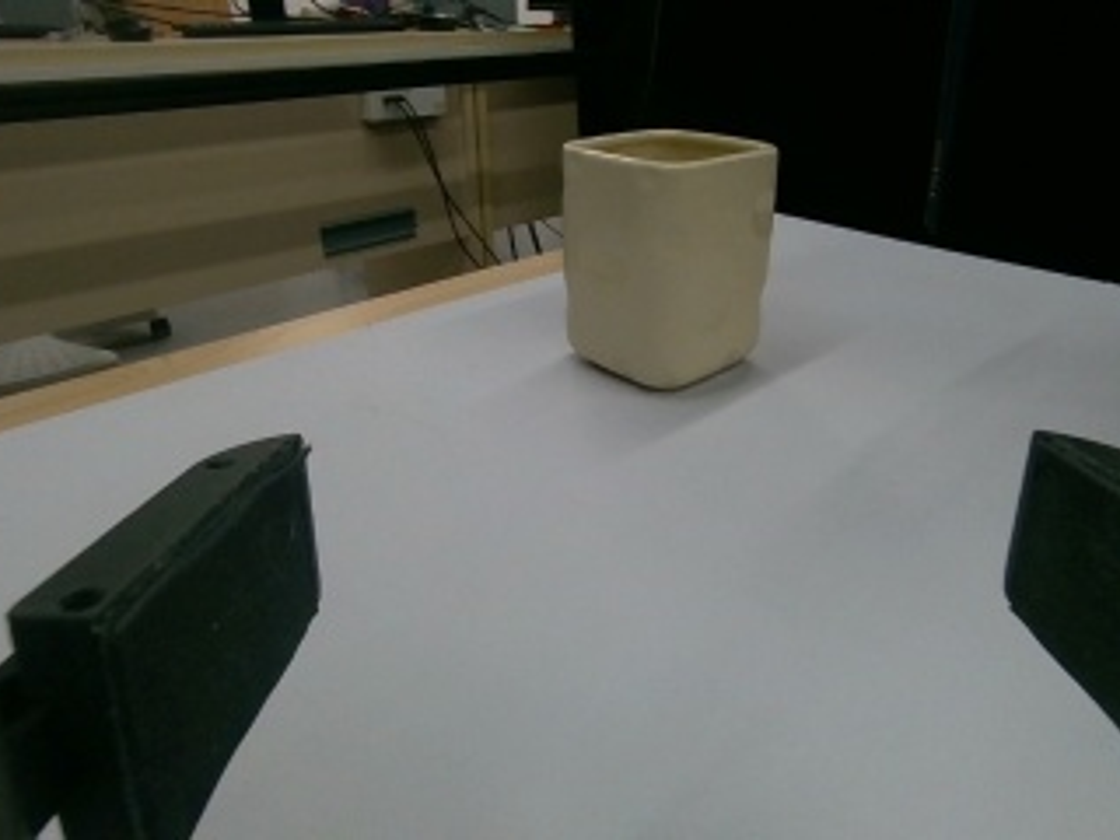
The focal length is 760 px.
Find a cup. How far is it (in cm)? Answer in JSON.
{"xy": [666, 190], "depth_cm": 31.6}
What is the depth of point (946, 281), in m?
0.511
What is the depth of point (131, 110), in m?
0.916
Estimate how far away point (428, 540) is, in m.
0.269
